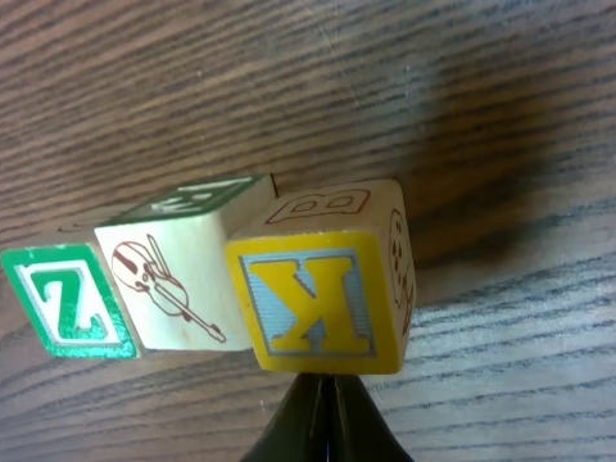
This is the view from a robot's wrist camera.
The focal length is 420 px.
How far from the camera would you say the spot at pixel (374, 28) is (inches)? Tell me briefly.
3.3 inches or so.
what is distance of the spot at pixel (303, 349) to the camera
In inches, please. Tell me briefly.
3.1 inches.
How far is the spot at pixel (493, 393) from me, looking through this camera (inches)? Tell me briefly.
4.2 inches, roughly.
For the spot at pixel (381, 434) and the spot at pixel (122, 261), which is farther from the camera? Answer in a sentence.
The spot at pixel (122, 261), it's more distant.
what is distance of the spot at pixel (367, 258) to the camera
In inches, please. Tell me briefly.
Somewhere near 2.7 inches.
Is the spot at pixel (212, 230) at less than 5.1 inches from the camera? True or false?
True
